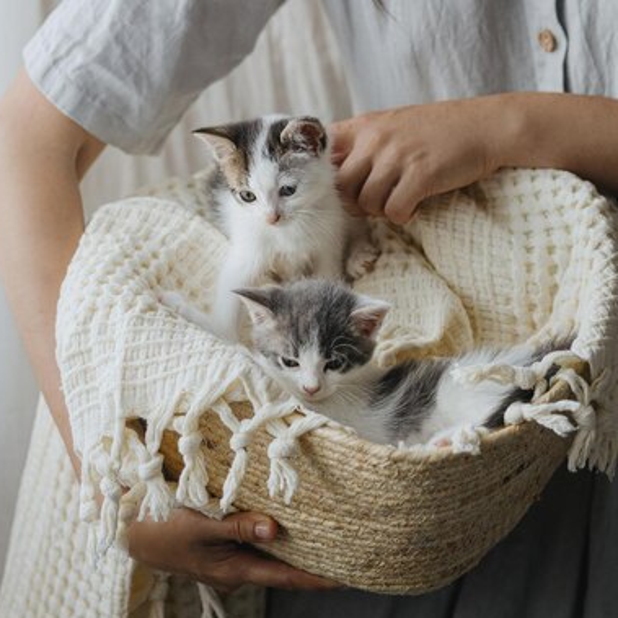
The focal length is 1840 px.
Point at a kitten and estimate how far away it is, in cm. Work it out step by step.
Location: (348, 372)
Edge pixels: (237, 291), (501, 418)
Apparent size = √((501 − 237)² + (418 − 291)²) = 293 px
Physical size ≈ 18.4 cm
Depth = focal length × physical size / apparent size = 1840 × 18.4 / 293 = 115.5 cm
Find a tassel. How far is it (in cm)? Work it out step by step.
Location: (237, 454)
Edge pixels: (224, 400), (230, 509)
Apparent size = √((230 − 224)² + (509 − 400)²) = 109 px
Physical size ≈ 6.0 cm
Depth = focal length × physical size / apparent size = 1840 × 6.0 / 109 = 101.3 cm
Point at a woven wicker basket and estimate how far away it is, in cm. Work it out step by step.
Location: (390, 499)
Edge pixels: (168, 476), (534, 499)
Apparent size = √((534 − 168)² + (499 − 476)²) = 367 px
Physical size ≈ 20.4 cm
Depth = focal length × physical size / apparent size = 1840 × 20.4 / 367 = 102.3 cm
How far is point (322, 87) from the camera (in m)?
1.60
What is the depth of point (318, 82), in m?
1.60
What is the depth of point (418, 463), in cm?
97.8
